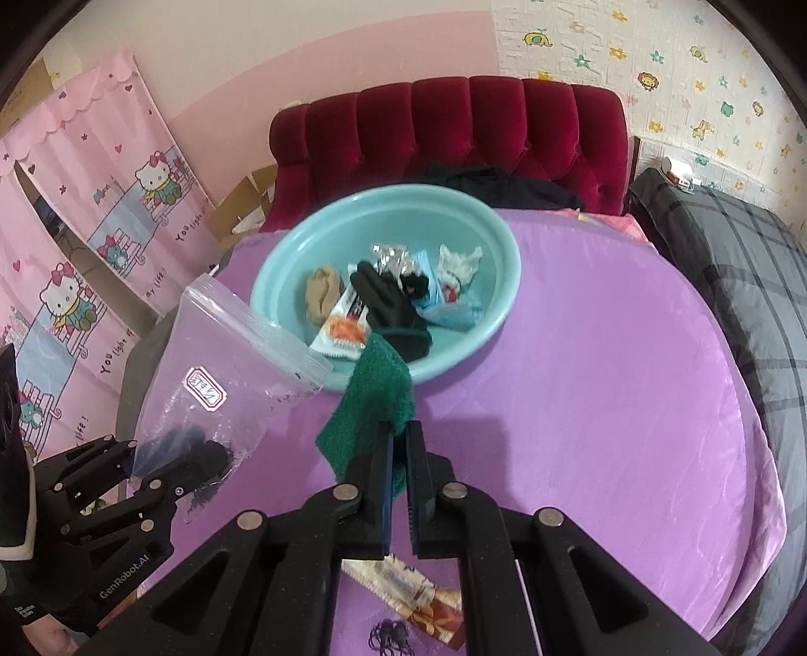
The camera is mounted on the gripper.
physical length of the tan sock: 6.2cm
3D dist the light blue basin at [495, 242] to the tan sock at [323, 292]: 18.8cm
straight-line distance the black glove at [388, 308] to the snack wrapper at [414, 591]: 26.2cm
